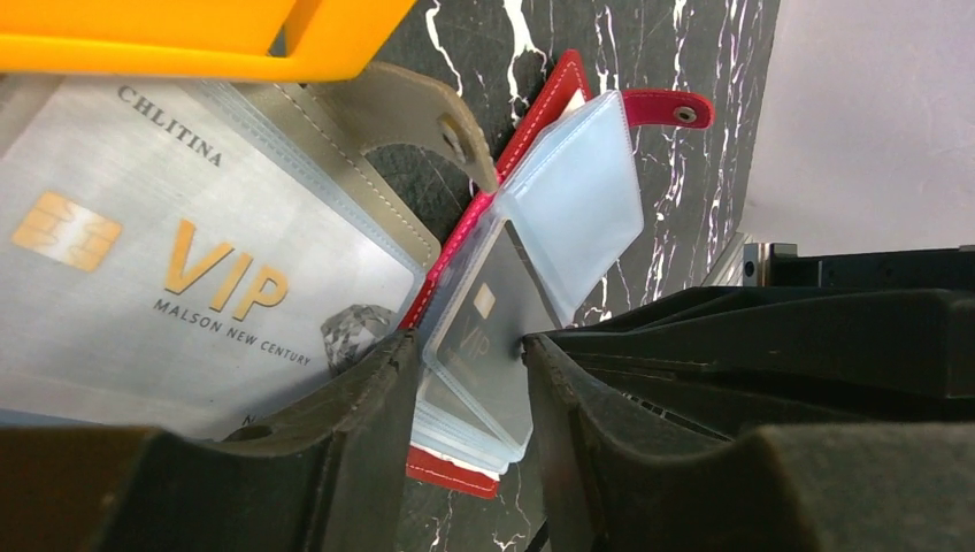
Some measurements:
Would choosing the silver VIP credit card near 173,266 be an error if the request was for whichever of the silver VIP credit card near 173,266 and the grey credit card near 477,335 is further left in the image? no
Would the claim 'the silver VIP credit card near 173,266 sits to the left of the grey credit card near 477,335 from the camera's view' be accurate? yes
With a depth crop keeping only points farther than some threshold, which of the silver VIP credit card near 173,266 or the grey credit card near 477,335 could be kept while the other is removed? the grey credit card
